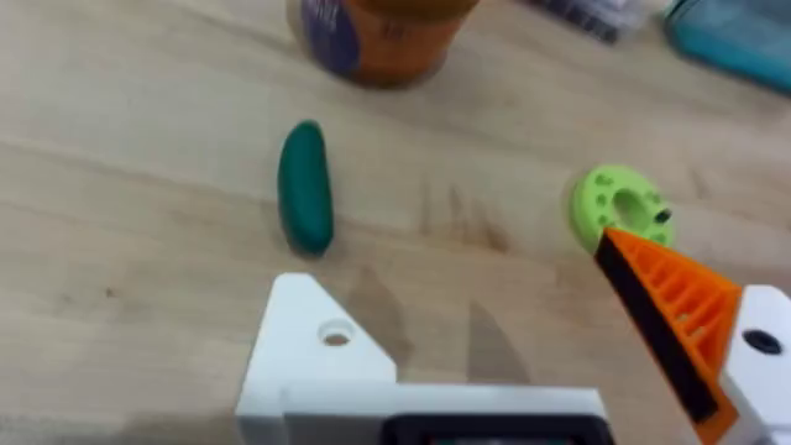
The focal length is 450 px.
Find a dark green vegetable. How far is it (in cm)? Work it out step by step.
Position in the image: (303, 172)
Edges: (279, 191), (329, 186)
Size in pixels = sqrt((329 - 279)^2 + (191 - 186)^2) = 50 px
Real size ≈ 3.1 cm
Distance = focal length * real size / size in pixels = 450 * 3.1 / 50 = 27.9 cm
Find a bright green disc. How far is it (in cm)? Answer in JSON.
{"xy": [616, 199], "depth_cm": 39.1}
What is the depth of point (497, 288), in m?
0.325
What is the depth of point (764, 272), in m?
0.424
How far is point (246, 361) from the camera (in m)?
0.256
